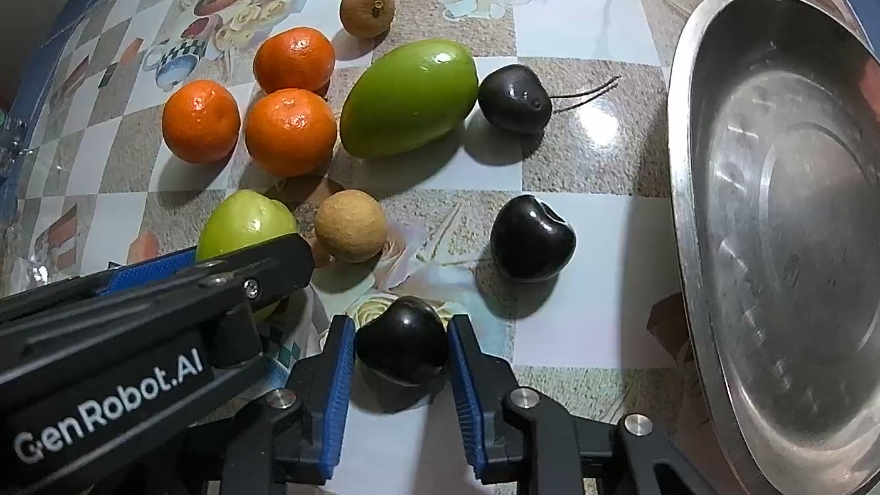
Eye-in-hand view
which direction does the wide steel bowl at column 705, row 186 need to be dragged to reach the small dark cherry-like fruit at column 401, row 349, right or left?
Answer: Left.
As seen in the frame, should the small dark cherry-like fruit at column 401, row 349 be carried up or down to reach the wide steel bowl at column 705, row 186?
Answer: Up.
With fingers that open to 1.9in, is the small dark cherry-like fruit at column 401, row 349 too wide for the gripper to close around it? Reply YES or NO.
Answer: NO.
